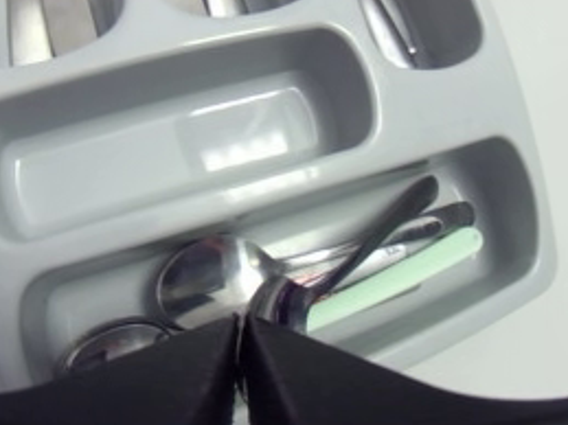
The camera is separated from the spoons seen at <224, 277> by 16.1 centimetres.
A string stretched from the surface at <402, 112> to the surface at <23, 150> would measure 12.7 centimetres.
The straight-line distance between the surface at <207, 75> and the spoons seen at <224, 277> is 6.7 centimetres.
The surface at <88, 132> appears at a camera distance of 15.8 centimetres.
The estimated distance from the surface at <88, 132> to the surface at <367, 38> is 9.9 centimetres.
The scene depth at the surface at <402, 112> is 16.2 centimetres.
